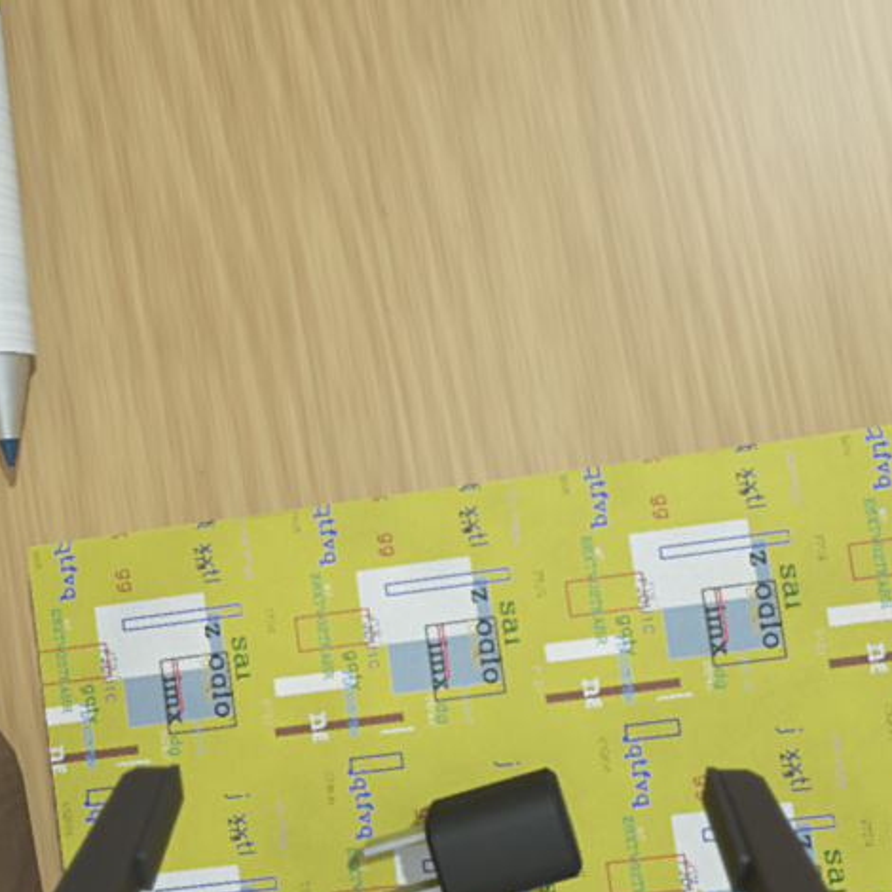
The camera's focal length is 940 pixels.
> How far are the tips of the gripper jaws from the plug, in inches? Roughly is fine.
Distance is 4 inches.
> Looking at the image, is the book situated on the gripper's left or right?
Pretty sure it's right.
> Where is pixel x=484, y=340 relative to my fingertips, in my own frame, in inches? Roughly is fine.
Travel 0 inches right, 1 inch up and 6 inches forward.
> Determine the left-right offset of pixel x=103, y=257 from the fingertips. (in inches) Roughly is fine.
Maybe 4 inches left.
